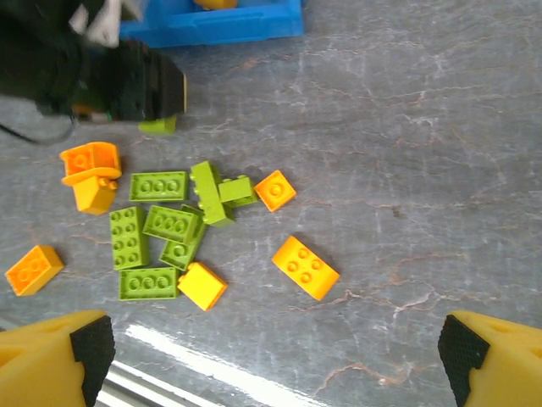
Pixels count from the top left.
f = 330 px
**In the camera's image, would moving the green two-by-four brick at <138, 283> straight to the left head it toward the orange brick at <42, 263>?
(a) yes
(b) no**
(a) yes

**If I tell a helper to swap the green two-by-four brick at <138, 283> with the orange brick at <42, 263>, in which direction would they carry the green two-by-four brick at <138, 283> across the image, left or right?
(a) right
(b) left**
(b) left

